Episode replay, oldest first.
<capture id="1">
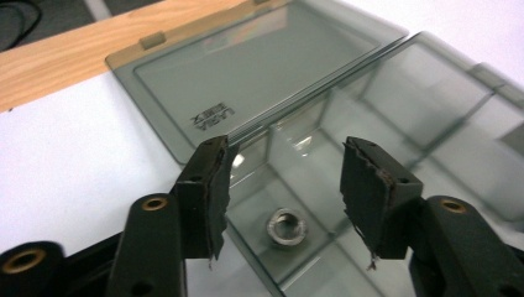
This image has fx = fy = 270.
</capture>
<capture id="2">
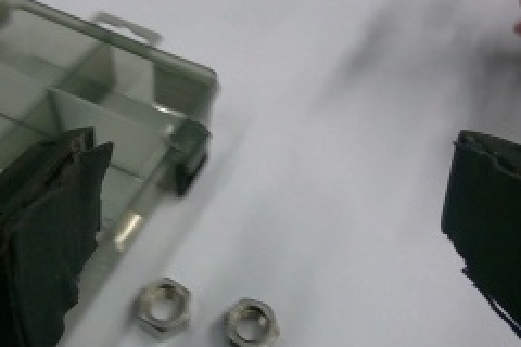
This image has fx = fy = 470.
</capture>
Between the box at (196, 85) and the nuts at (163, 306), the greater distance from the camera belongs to the box.
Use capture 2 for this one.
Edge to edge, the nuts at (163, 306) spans 22 millimetres.
